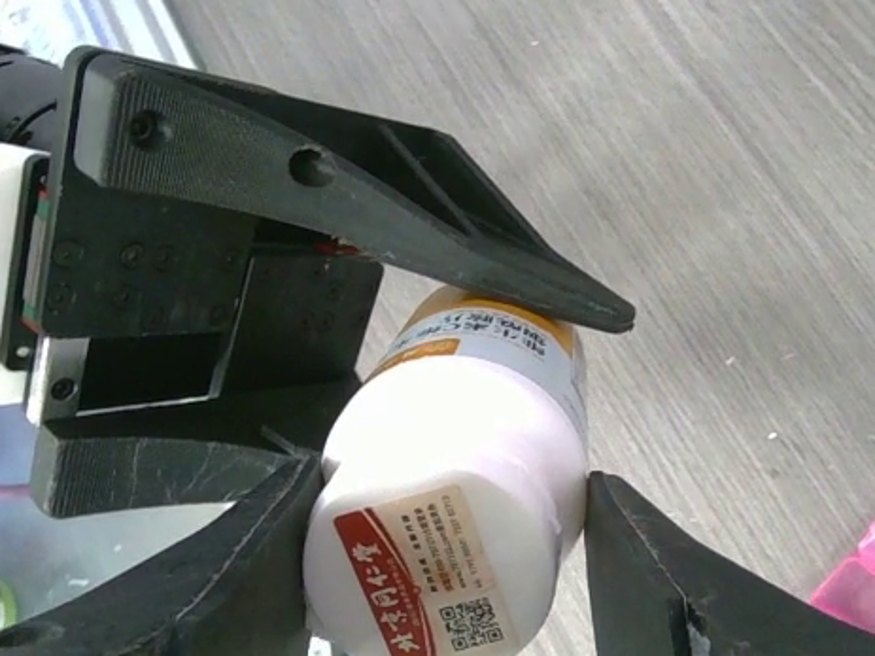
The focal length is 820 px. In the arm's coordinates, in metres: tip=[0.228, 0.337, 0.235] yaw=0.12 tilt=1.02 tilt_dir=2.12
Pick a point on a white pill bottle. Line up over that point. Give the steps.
White pill bottle: pixel (448, 515)
Where the gripper would land: (760, 435)
Error right in the image ≈ 0.016 m, ignoring height (the point only appears left of the landing spot because of the viewpoint)
Error up in the image ≈ -0.002 m
Image right, in the arm's axes = (cos(yaw), sin(yaw)) = (cos(0.12), sin(0.12)) = (0.993, 0.120)
Image up, in the arm's axes = (-sin(yaw), cos(yaw)) = (-0.120, 0.993)
Move = error right · image right + error up · image up = 0.016 · (0.993, 0.120) + (-0.002) · (-0.120, 0.993) = (0.016, 0.000) m
Goal = tip + move = (0.228, 0.337) + (0.016, 0.000) = (0.244, 0.337) m
Distance to move = √(0.016² + 0.000²) = 0.016 m
Already lined up (within 0.02 m)? 0.016 < 0.02, so yes
